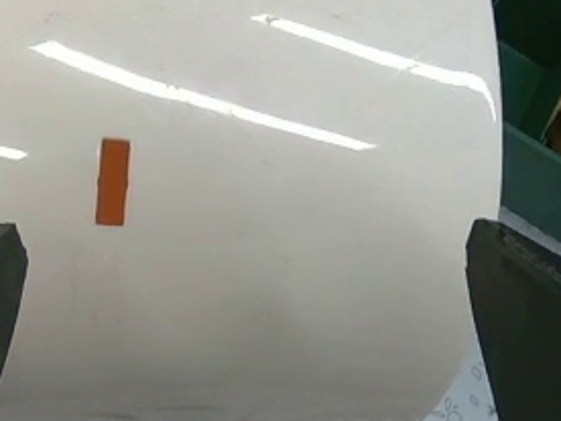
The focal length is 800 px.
Query: Out of the surface at (x=389, y=228) and the surface at (x=559, y=64), which is closer in?
Result: surface at (x=389, y=228)
Query: The surface at (x=505, y=243) vs the surface at (x=354, y=318): is the first one nearer the camera? (Y/N)
Result: Y.
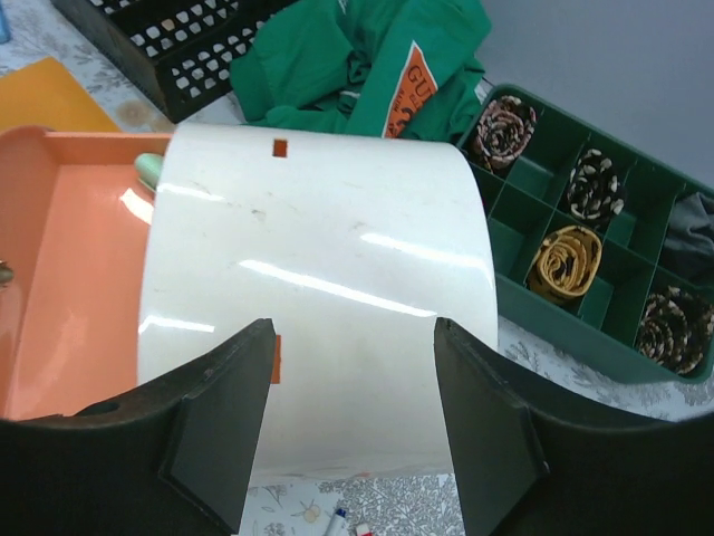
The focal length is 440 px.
Query: Out of the surface at (x=150, y=303) and the surface at (x=562, y=214), which is closer in?
Result: surface at (x=150, y=303)
Query: The surface at (x=66, y=91) vs the surface at (x=291, y=240): is the first one nearer the camera? (Y/N)
Result: N.
